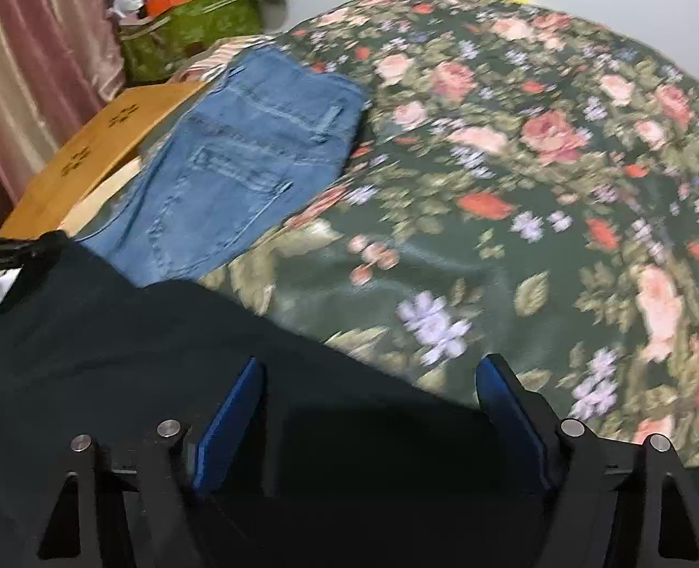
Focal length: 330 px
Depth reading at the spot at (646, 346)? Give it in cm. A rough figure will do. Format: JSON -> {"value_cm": 11}
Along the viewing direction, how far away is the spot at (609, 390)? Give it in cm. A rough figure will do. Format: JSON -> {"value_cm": 11}
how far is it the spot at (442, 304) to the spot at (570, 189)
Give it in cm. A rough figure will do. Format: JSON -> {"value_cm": 12}
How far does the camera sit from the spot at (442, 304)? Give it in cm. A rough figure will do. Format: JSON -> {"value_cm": 12}
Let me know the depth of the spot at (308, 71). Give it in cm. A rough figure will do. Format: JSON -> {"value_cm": 32}
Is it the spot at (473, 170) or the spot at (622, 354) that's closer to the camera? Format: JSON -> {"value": "spot at (622, 354)"}
